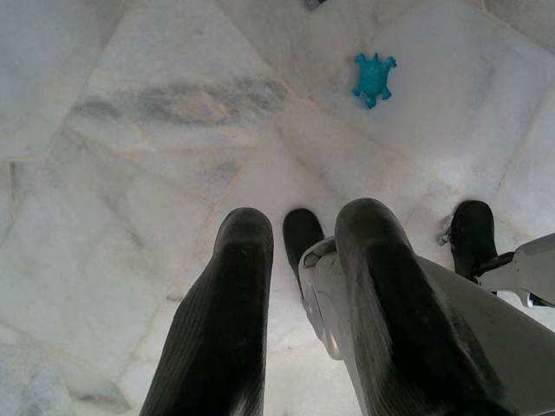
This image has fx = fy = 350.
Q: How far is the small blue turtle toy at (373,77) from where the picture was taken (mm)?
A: 584
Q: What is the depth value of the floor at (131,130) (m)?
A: 0.616
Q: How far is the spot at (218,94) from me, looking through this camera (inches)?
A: 23.9
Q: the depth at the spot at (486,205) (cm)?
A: 61.2
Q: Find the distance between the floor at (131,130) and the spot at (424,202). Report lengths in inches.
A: 21.0
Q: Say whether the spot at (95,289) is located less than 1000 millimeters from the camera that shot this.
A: Yes
